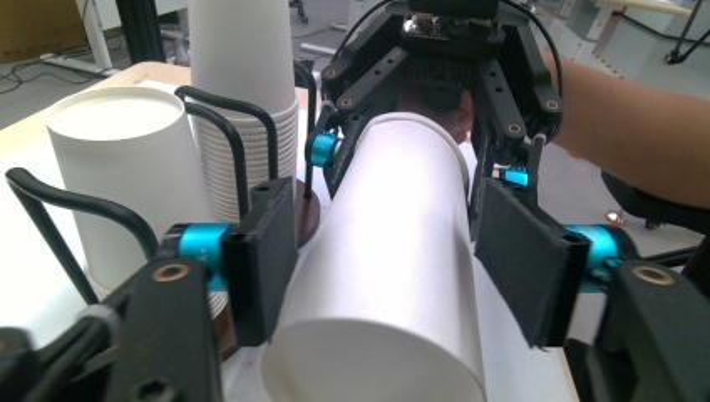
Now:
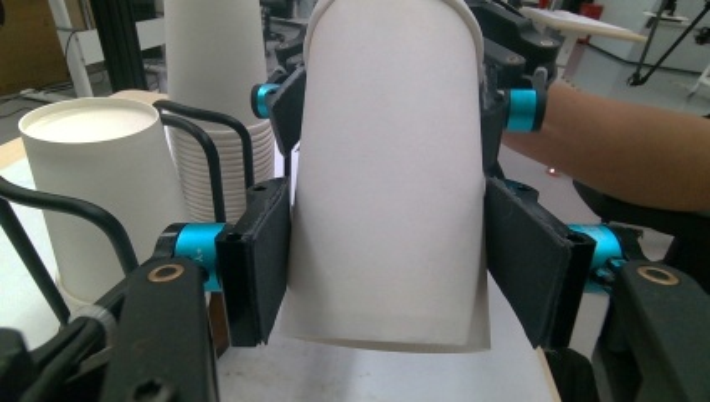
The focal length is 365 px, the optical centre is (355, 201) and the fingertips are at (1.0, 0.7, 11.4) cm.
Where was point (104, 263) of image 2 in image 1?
[129, 256]
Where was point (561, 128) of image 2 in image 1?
[591, 118]
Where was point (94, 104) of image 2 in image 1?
[119, 93]
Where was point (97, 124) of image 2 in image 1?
[122, 116]
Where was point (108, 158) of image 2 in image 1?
[132, 155]
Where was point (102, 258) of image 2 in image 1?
[128, 252]
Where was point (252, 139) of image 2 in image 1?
[276, 128]
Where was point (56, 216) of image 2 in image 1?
[83, 215]
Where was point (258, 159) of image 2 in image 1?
[284, 146]
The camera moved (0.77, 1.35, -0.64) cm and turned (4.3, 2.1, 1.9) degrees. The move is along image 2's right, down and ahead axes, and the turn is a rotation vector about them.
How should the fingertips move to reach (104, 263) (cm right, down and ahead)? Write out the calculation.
Same point in image 1: (129, 256)
Lens distortion: small
Corrected for the turn = (129, 256) rotated by (-4.3, -2.1, -1.9) degrees = (109, 294)
Disparity in y = 294 - 263 = 31 px
Pixels from centre = 294 - 201 = 93 px
Depth = (focal length * move down - pixels from centre * move ahead) / disparity = (365 * 1.35 - 93 * (-0.64)) / 31 = (492.75 - (-59.52)) / 31 = 552.27 / 31 = 17.8 cm
Right of the camera ≈ -12.4 cm
Down from the camera ≈ 3.1 cm
From the fingertips = (right, down, depth) - fingertips = (-12.4, 3.1, 17.8) - (1.0, 0.7, 11.4) = (-13.4, 2.4, 6.4) cm
If I closed now, would that point be between the fingertips? no
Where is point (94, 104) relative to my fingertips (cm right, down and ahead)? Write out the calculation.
Same point in image 1: (119, 93)
Lens distortion: small
Corrected for the turn = (119, 93) rotated by (-4.3, -2.1, -1.9) degrees = (101, 128)
Disparity in y = 128 - 104 = 24 px
Pixels from centre = 128 - 201 = -73 px
Depth = (focal length * move down - pixels from centre * move ahead) / disparity = (365 * 1.35 - (-73) * (-0.64)) / 24 = (492.75 - 46.72) / 24 = 446.03 / 24 = 18.6 cm
Right of the camera = (x - centre x) * depth / focal length = (94 - 355) * 18.6 / 365 = -13.3 cm
Down from the camera = (y - centre y) * depth / focal length = (104 - 201) * 18.6 / 365 = -4.9 cm
From the fingertips = (right, down, depth) - fingertips = (-13.3, -4.9, 18.6) - (1.0, 0.7, 11.4) = (-14.3, -5.6, 7.2) cm
If I closed now, would that point be between the fingertips? no
